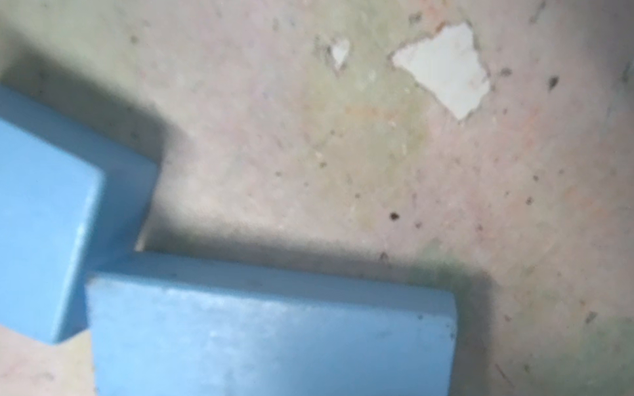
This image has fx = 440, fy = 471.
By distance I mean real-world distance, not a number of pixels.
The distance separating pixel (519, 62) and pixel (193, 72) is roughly six centimetres.
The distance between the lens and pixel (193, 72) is nine centimetres.
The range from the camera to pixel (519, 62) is eight centimetres.
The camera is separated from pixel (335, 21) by eight centimetres.
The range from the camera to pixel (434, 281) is eight centimetres.
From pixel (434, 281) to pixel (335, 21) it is five centimetres.
